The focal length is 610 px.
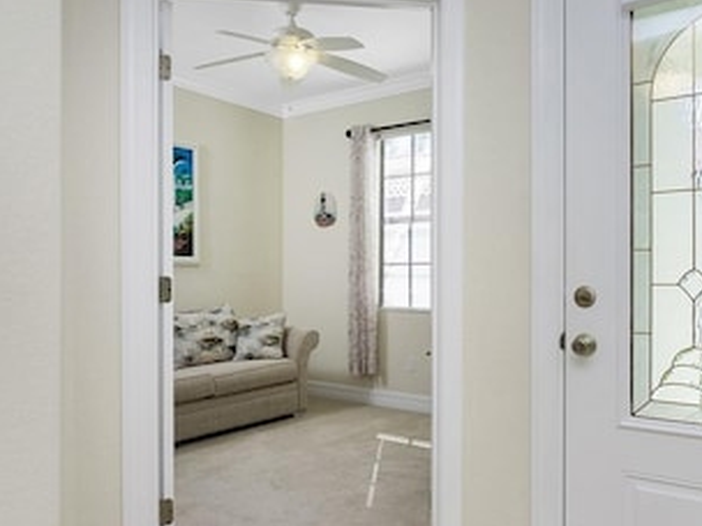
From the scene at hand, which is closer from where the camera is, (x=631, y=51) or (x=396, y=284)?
(x=631, y=51)

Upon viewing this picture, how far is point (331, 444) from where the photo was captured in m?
4.19

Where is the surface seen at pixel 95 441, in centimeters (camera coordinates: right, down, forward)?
(-78, 56, 189)

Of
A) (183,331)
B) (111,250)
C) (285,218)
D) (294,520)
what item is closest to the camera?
(111,250)

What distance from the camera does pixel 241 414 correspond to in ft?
14.8

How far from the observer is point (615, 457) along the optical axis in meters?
1.71

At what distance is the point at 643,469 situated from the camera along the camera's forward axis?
1665 mm

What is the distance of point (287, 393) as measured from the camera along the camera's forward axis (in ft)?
16.1

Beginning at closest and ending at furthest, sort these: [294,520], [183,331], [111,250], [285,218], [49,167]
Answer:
1. [49,167]
2. [111,250]
3. [294,520]
4. [183,331]
5. [285,218]

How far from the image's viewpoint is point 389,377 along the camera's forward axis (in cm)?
541

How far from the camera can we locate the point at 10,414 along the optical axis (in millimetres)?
1445

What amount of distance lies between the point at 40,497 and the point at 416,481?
7.65ft

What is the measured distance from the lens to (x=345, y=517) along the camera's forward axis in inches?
113

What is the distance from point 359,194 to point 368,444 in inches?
89.8

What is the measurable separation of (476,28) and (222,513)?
2.43 metres

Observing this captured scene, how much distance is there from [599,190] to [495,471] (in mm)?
936

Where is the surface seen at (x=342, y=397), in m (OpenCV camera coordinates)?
(-0.06, 1.27, 5.66)

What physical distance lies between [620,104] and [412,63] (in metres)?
3.45

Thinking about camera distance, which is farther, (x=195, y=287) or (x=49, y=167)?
(x=195, y=287)

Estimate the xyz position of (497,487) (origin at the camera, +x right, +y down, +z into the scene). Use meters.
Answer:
(0.48, 0.73, 1.94)

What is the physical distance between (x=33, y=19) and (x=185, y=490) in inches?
101

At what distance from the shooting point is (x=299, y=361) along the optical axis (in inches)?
198

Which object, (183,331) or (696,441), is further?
(183,331)
